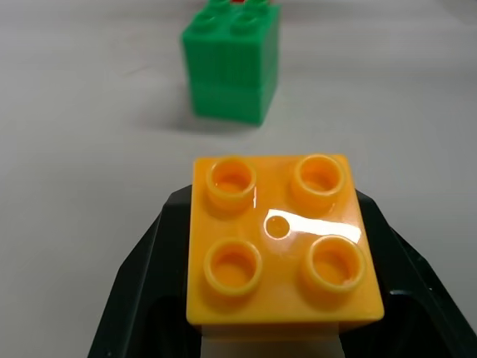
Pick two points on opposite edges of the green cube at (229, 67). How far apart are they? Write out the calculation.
Real size ~ 5.2 cm
Opposite edges: (228, 118), (231, 3)
Apparent size = sqrt((231 - 228)**2 + (118 - 3)**2) = 115 px
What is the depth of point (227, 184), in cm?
7.2
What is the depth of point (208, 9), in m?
0.143
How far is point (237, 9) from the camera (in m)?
0.147
